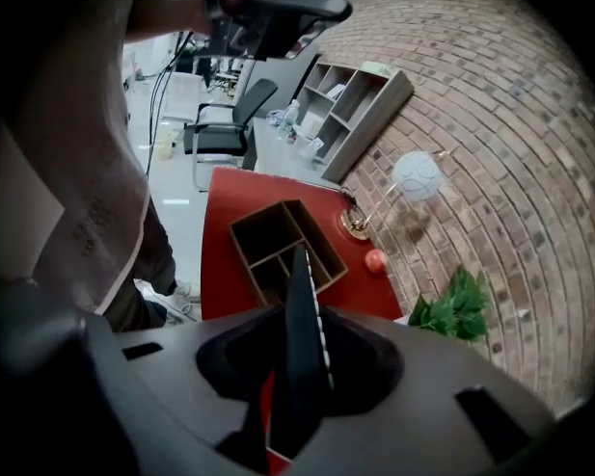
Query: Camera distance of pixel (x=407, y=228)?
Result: 19.0 inches.
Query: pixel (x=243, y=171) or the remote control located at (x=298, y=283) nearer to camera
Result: The remote control located at (x=298, y=283).
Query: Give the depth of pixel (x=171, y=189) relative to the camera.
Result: 44.4 inches.
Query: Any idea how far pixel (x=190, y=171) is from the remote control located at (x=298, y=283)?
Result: 73.3 inches.
